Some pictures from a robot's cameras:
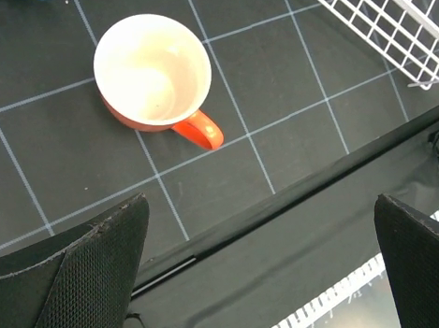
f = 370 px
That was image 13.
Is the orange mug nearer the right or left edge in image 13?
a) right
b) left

b)

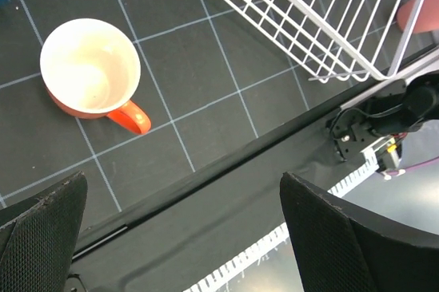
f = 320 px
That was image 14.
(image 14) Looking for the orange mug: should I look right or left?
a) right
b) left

b)

